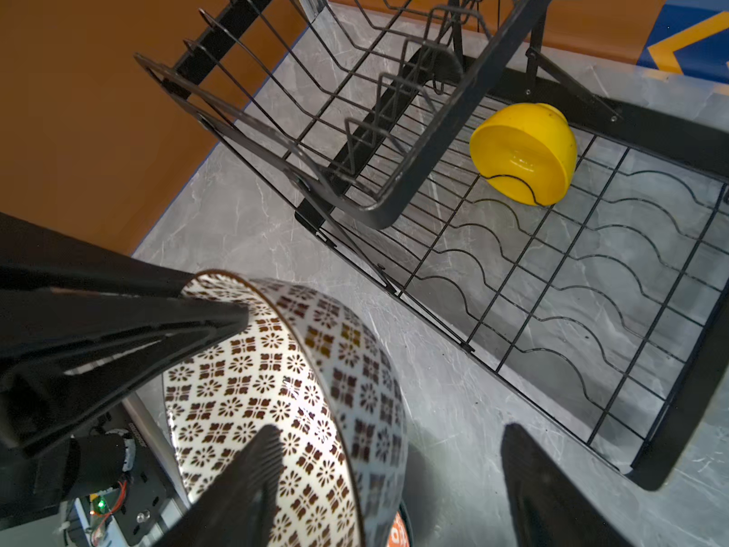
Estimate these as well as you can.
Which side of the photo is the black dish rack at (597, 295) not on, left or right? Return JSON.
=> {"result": "left"}
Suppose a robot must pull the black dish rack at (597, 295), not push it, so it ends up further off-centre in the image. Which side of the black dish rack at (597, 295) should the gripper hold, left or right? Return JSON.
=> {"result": "right"}
